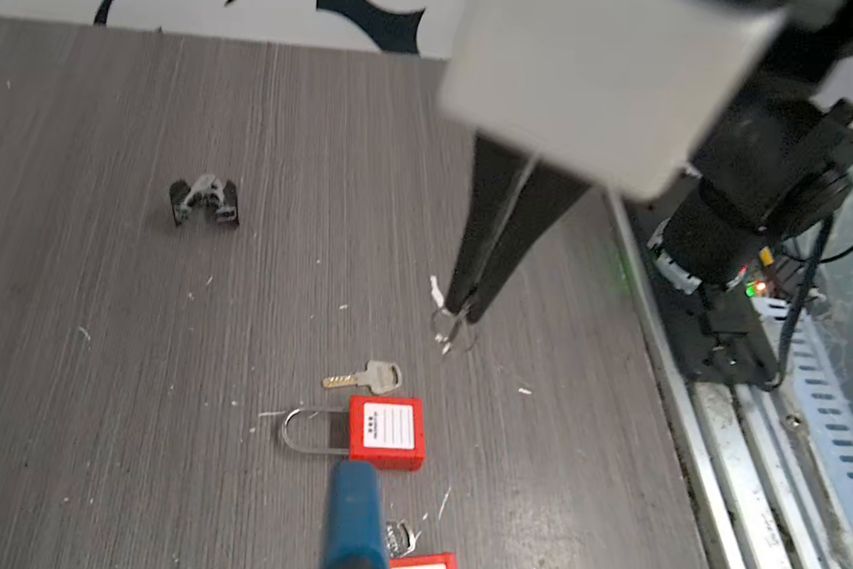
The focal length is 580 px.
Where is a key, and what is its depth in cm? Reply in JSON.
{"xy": [382, 376], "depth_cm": 38.8}
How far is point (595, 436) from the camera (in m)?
0.382
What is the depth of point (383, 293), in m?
0.424
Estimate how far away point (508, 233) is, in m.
0.152
